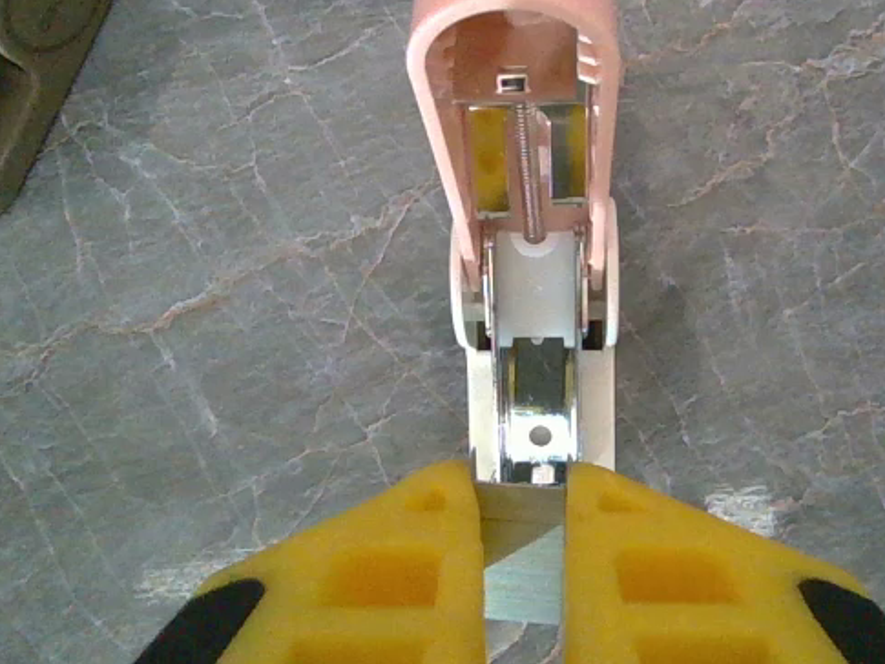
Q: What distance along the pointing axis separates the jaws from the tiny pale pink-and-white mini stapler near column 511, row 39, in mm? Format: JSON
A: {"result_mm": 7}
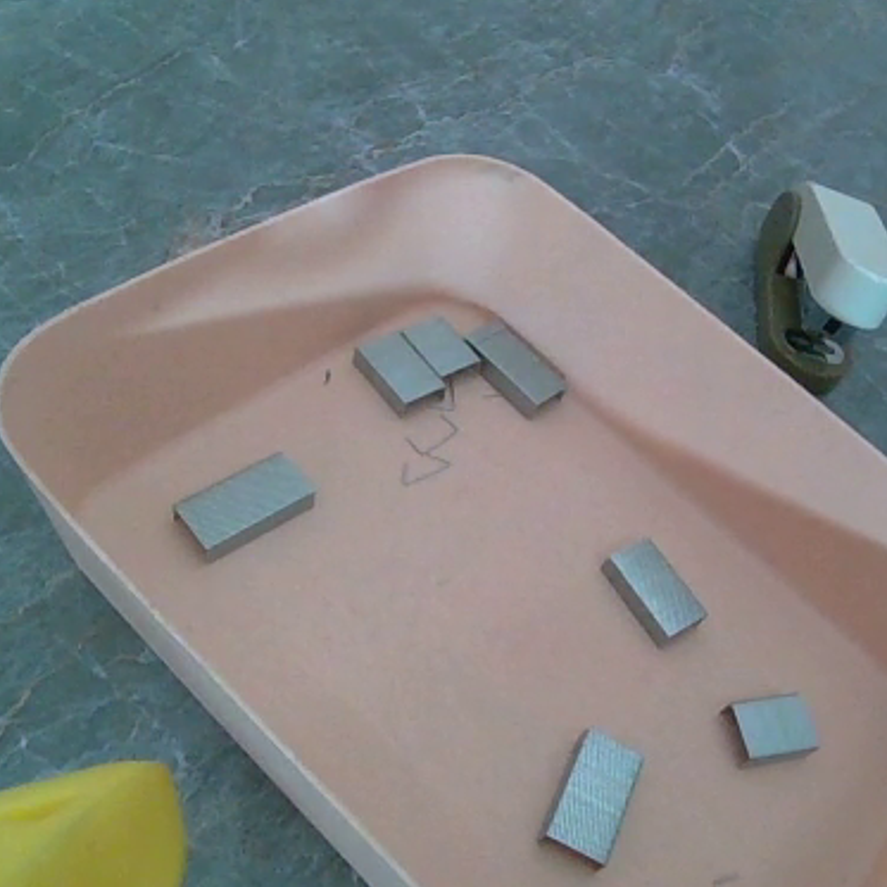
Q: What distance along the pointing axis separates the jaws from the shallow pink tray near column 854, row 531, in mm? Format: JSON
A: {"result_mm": 113}
